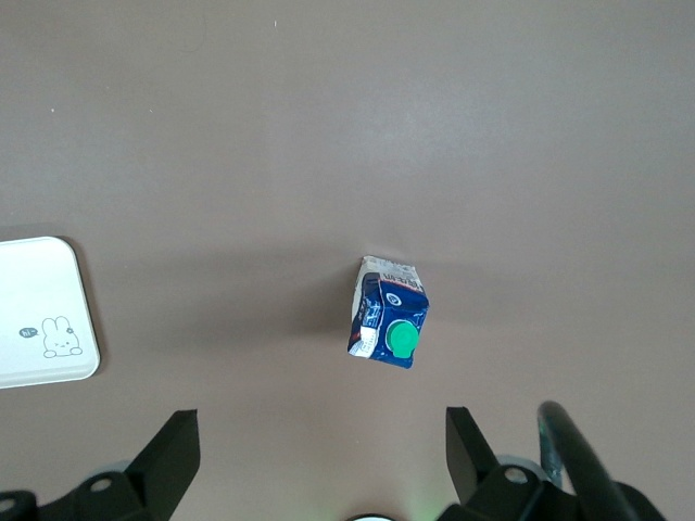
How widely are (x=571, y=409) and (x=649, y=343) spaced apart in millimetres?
153

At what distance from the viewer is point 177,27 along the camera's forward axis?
551 millimetres

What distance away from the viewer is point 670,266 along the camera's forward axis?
603mm

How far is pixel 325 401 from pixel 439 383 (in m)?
0.177

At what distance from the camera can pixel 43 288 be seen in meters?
0.612

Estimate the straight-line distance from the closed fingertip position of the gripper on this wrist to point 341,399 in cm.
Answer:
50.9

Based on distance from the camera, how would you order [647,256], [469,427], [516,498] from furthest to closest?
1. [647,256]
2. [469,427]
3. [516,498]

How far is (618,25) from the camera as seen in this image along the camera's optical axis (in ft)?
1.781

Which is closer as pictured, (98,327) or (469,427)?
(469,427)

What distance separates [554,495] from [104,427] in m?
0.742

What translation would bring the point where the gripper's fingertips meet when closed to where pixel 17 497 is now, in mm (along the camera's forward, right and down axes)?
(-66, -67, -5)

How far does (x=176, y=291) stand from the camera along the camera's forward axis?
618 mm

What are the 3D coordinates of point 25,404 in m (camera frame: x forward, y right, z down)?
(0.656, -0.512, 0.224)

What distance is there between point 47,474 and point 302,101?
2.359 ft

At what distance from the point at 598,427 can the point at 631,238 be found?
0.299 m

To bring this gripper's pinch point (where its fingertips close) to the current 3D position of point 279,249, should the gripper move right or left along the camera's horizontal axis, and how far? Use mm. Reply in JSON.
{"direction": "left", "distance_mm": 90}

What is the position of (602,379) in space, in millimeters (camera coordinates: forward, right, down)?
(637, 386, 179)

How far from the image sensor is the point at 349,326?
0.626 metres

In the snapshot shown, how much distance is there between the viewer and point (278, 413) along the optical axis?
65.4 cm

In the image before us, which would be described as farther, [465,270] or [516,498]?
[465,270]

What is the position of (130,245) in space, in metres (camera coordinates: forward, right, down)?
(0.606, -0.318, -0.024)

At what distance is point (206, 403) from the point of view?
0.652 metres

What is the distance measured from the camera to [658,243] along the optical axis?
59.7cm

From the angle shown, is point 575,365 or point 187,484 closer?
point 187,484

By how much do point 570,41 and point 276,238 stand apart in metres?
0.474

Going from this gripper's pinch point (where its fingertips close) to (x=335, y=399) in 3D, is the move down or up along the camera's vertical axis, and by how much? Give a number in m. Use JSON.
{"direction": "down", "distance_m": 0.153}

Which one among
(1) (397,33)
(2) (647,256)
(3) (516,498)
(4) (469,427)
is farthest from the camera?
(2) (647,256)
